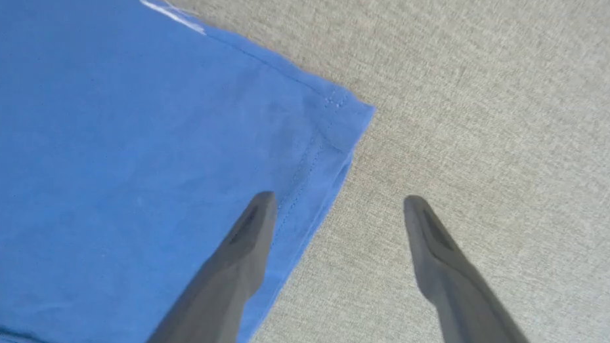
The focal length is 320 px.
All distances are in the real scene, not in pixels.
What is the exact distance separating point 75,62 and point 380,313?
7.09 inches

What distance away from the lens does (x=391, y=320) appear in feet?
0.55

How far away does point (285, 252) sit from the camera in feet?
0.51

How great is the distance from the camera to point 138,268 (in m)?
0.16

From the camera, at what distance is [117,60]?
0.14 meters

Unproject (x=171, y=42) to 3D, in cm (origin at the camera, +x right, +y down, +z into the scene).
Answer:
(-5.3, -5.2, 13.4)

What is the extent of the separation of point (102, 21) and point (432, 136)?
0.476 ft

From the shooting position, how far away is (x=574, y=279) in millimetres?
166

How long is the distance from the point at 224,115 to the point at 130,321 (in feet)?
0.38

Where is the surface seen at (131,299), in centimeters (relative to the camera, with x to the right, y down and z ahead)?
(-8.4, 6.3, 16.3)

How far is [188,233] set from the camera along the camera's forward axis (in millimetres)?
153

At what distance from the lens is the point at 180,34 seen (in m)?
0.13

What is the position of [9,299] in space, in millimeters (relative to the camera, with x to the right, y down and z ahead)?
(-147, 64, 165)

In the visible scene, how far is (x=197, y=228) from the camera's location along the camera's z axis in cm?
15.2

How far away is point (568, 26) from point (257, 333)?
0.690 ft

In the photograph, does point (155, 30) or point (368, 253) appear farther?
point (368, 253)

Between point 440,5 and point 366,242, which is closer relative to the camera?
point 440,5

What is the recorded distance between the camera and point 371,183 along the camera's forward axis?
14.8 cm

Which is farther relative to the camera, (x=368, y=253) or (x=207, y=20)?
(x=368, y=253)

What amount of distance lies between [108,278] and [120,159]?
60 mm

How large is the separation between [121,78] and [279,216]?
87 millimetres
